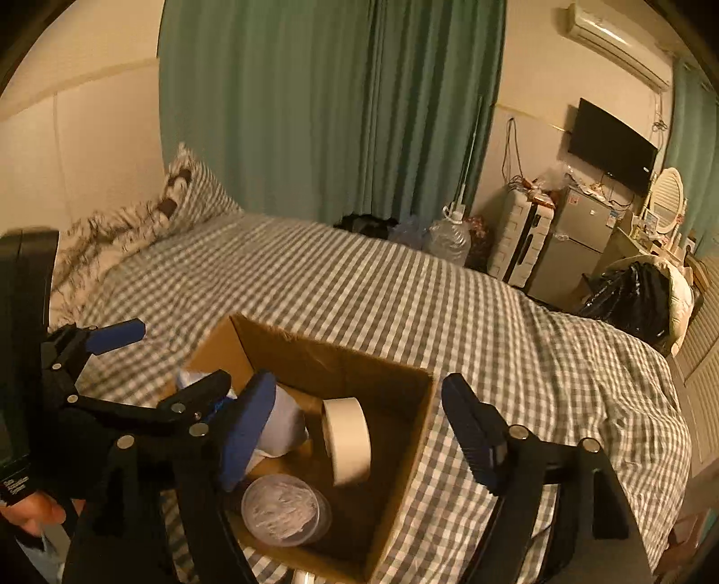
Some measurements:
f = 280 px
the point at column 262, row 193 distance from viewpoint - 1.177 meters.
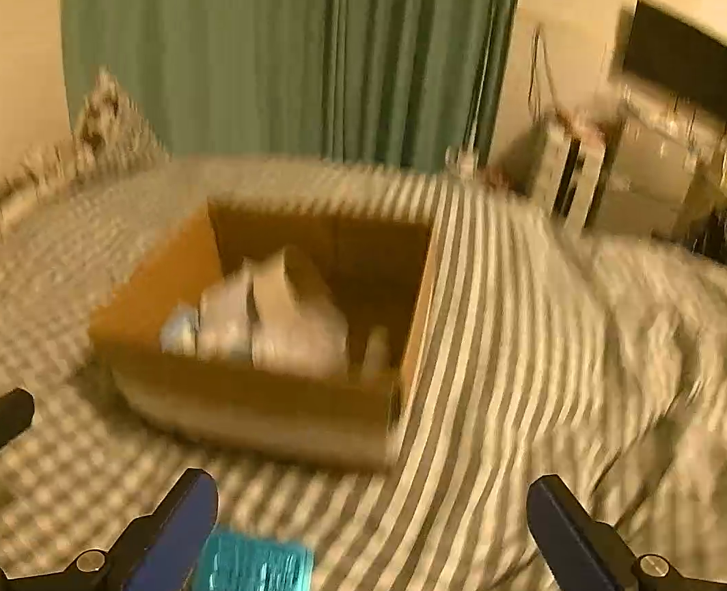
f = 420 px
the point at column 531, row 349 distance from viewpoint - 0.379 meters.
